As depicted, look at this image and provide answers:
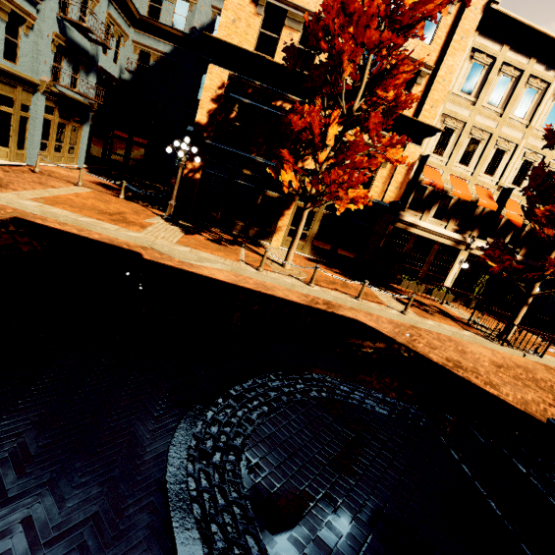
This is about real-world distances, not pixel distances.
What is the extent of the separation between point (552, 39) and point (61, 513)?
76.5 feet

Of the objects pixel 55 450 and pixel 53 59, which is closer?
pixel 55 450

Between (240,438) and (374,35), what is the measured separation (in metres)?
11.4

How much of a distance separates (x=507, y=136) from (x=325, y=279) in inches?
500

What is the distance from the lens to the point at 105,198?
14115mm

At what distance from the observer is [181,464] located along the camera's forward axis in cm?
345

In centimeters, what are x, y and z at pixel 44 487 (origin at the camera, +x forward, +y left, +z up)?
(280, 215, -193)

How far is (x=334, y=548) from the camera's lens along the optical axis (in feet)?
10.4

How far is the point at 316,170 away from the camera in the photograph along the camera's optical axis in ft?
36.3

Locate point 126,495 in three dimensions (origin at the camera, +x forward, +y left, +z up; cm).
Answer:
(300, 148, -212)

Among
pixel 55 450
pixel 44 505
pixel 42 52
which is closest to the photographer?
pixel 44 505

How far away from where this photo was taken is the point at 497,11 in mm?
14526

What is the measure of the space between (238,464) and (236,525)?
2.35 ft

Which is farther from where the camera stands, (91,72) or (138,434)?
(91,72)

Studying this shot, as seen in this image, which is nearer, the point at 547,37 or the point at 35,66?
the point at 35,66

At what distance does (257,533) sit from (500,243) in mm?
15549

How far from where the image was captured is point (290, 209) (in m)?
16.3

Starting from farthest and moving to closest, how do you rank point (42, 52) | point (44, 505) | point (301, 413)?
1. point (42, 52)
2. point (301, 413)
3. point (44, 505)

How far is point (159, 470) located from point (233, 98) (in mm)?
15250

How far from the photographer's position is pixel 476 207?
1814cm

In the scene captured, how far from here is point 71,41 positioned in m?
16.3

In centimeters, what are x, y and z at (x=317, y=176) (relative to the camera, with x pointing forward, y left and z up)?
(1126, -140, 361)

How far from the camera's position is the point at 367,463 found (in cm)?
443
